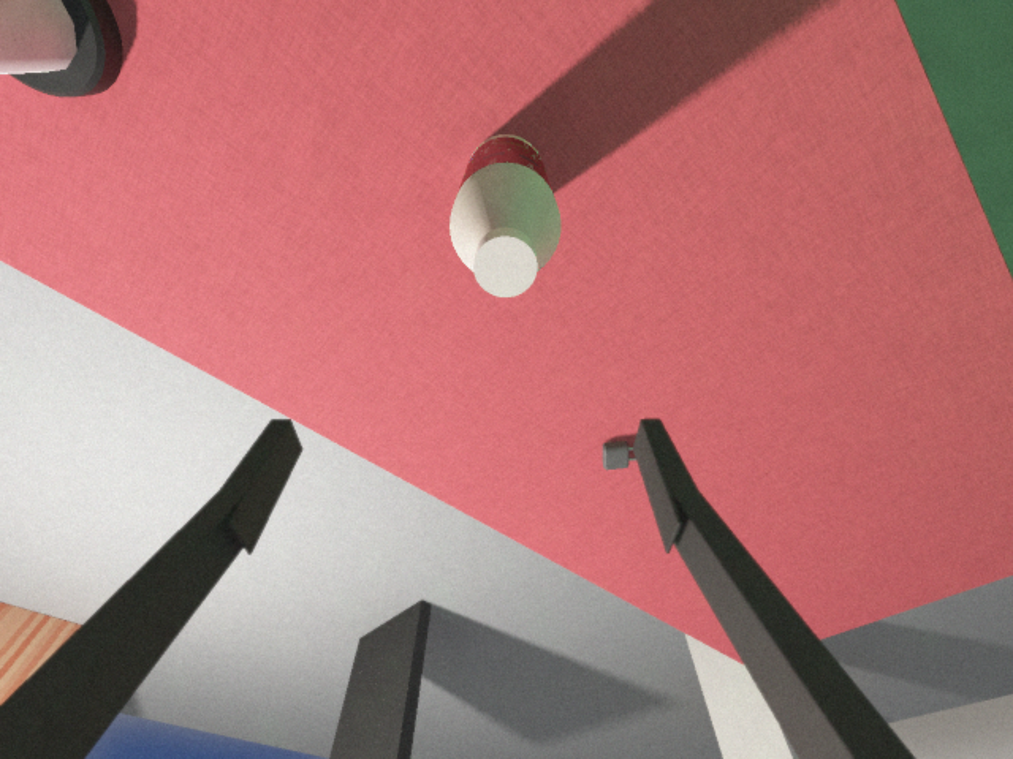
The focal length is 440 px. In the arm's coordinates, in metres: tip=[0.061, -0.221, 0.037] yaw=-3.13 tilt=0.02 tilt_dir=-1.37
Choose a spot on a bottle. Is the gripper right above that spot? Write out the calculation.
Bottle: at (505, 207)
Going straight down, the gripper lands at: (483, 273)
Gap right in the image ≈ 0.010 m
Gap up in the image ≈ 0.021 m
Image right, in the arm's axes = (cos(yaw), sin(yaw)) = (cos(-3.13), sin(-3.13)) = (-1.000, -0.012)
Image up, in the arm's axes = (-sin(yaw), cos(yaw)) = (0.012, -1.000)
Move = gap right * image right + gap up * image up = 0.010 * (-1.000, -0.012) + 0.021 * (0.012, -1.000) = (-0.010, -0.021) m
Goal = tip + move = (0.061, -0.221) + (-0.010, -0.021) = (0.051, -0.242) m
Distance to move = sqrt((-0.010)^2 + (-0.021)^2) = 0.023 m
Lined up (within 0.02 m)? 0.023 >= 0.02, so no
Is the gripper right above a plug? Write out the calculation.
Plug: at (616, 454)
Going straight down, the gripper lands at: (483, 273)
Gap right in the image ≈ 0.143 m
Gap up in the image ≈ -0.300 m
Image right, in the arm's axes = (cos(yaw), sin(yaw)) = (cos(-3.13), sin(-3.13)) = (-1.000, -0.012)
Image up, in the arm's axes = (-sin(yaw), cos(yaw)) = (0.012, -1.000)
Move = gap right * image right + gap up * image up = 0.143 * (-1.000, -0.012) + (-0.300) * (0.012, -1.000) = (-0.147, 0.298) m
Goal = tip + move = (0.061, -0.221) + (-0.147, 0.298) = (-0.086, 0.077) m
Distance to move = sqrt((-0.147)^2 + 0.298^2) = 0.332 m
Lined up (within 0.02 m)? 0.332 >= 0.02, so no
